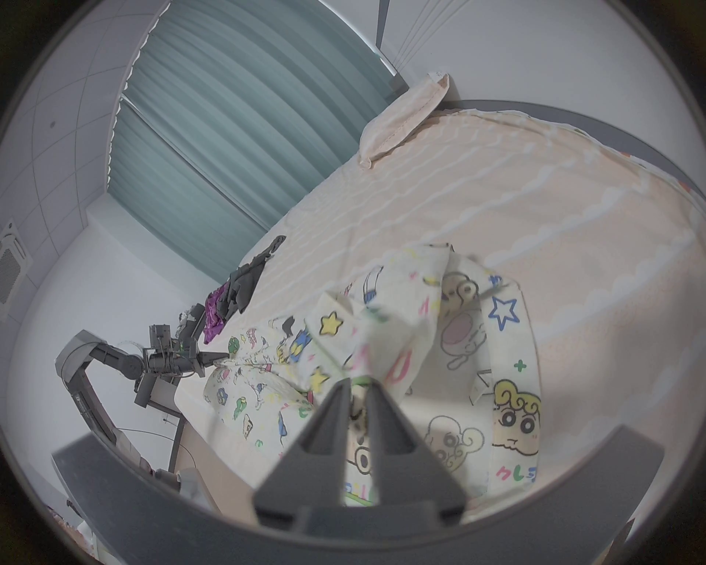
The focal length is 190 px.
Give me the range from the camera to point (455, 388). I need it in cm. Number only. 11.6
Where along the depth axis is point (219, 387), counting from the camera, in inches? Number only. 13.9
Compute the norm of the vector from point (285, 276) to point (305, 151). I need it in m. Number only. 1.348
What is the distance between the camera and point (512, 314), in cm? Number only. 11.5
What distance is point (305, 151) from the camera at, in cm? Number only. 132.6
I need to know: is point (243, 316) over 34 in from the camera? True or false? false
